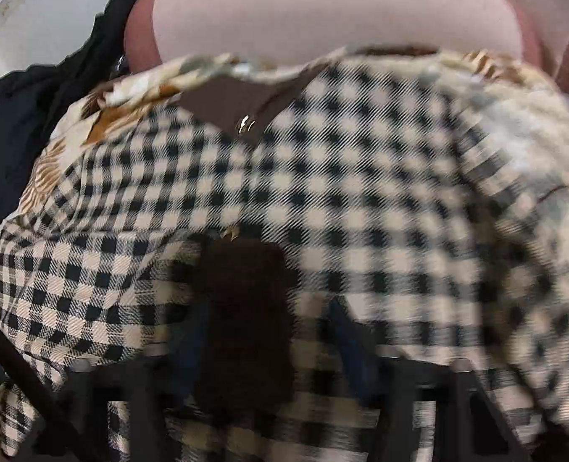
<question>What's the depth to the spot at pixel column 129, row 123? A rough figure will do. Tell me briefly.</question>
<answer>Close to 29 centimeters.</answer>
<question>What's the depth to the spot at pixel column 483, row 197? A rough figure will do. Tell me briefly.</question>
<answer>Close to 14 centimeters.</answer>
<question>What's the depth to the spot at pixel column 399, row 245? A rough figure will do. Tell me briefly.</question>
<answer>Close to 15 centimeters.</answer>
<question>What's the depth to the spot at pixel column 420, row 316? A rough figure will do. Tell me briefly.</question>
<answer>Close to 12 centimeters.</answer>
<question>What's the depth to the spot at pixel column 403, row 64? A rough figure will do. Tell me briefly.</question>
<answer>Close to 26 centimeters.</answer>
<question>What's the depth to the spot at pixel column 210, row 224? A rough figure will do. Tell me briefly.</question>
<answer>Close to 17 centimeters.</answer>
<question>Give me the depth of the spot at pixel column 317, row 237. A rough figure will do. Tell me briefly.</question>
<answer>That's 16 centimeters.</answer>
